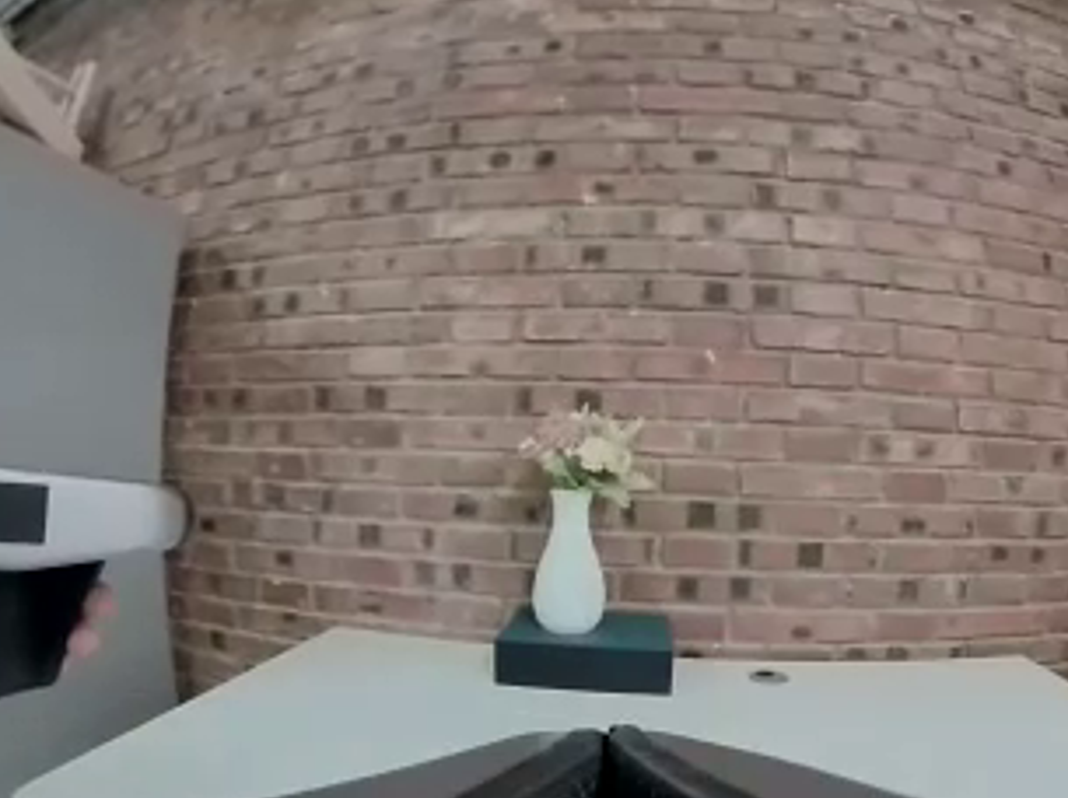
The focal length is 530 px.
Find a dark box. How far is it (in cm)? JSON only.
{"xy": [632, 652], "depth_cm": 69.5}
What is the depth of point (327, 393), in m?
0.889
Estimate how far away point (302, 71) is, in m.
0.879
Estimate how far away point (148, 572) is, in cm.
82.7
